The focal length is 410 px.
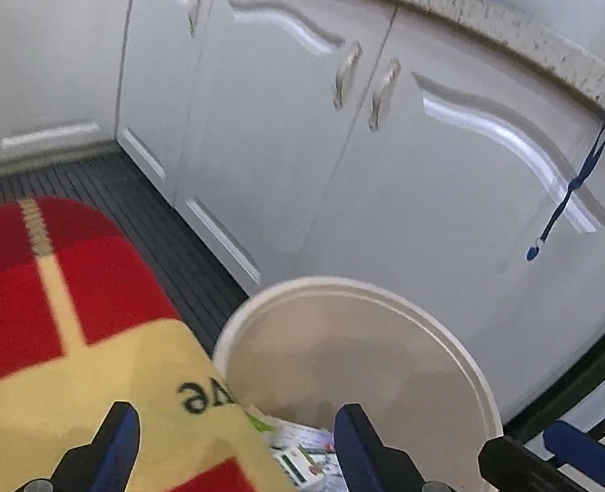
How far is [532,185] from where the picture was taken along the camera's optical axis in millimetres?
423

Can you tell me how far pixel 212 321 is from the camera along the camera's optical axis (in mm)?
862

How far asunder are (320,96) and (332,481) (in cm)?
54.8

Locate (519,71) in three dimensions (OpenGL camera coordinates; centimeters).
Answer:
(25.9, 21.2, -39.8)

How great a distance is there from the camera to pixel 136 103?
3.688 ft

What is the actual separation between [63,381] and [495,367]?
1.692 feet

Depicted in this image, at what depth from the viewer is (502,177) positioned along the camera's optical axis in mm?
450

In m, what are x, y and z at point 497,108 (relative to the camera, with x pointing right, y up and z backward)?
(0.238, 0.172, -0.435)

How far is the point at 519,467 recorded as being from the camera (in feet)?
0.352

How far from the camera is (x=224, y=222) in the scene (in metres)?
0.912

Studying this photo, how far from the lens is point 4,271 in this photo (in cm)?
19.5

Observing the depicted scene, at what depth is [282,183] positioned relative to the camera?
0.741m

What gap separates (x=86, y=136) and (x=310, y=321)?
116.9 cm

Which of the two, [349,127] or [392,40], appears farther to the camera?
[349,127]

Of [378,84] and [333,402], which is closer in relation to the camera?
[333,402]

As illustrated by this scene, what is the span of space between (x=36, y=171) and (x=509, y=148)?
1.295 metres

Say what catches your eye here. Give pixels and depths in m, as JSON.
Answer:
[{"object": "blue lanyard", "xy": [573, 187], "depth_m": 0.360}]

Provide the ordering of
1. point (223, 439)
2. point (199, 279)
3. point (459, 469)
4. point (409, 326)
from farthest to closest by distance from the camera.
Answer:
point (199, 279) → point (409, 326) → point (459, 469) → point (223, 439)
